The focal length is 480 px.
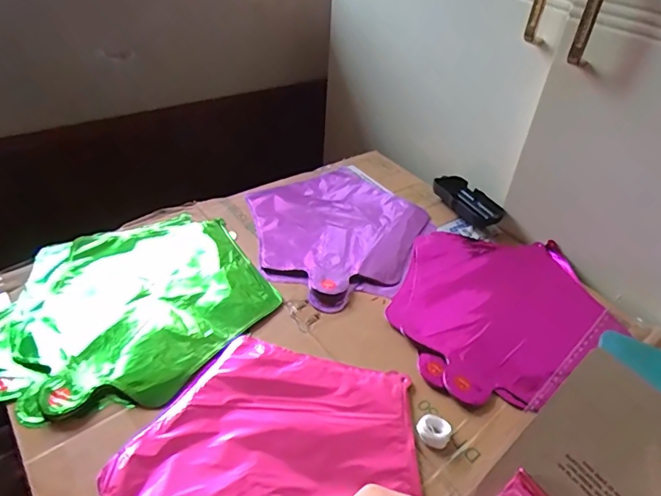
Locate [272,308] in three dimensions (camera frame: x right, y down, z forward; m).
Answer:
(-0.061, 0.062, 0.499)

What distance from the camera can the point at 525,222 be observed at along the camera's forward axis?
25.29 inches

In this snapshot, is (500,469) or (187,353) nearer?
(500,469)

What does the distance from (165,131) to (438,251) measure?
598mm

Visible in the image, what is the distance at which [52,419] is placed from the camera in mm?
397

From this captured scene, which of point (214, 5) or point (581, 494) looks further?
point (214, 5)

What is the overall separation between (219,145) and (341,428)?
73.7 cm

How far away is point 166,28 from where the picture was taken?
0.881 meters

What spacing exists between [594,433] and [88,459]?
1.168 feet

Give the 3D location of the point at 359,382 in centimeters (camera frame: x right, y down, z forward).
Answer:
(2.6, 12.1, 43.0)

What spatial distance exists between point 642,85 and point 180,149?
2.561ft

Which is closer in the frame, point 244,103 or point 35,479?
point 35,479

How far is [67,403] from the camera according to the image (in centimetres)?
40.1

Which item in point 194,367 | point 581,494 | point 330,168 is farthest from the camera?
point 330,168

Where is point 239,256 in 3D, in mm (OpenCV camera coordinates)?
(-105, 9, 555)

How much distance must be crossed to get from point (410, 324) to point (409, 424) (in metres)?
0.113

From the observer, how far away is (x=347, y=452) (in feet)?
1.249

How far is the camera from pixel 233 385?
427 mm

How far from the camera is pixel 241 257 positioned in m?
0.554

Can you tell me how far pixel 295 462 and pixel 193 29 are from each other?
837mm

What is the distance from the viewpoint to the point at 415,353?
1.524 ft

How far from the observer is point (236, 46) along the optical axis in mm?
1007

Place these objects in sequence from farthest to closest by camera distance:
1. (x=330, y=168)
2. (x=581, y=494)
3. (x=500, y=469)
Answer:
(x=330, y=168) → (x=500, y=469) → (x=581, y=494)
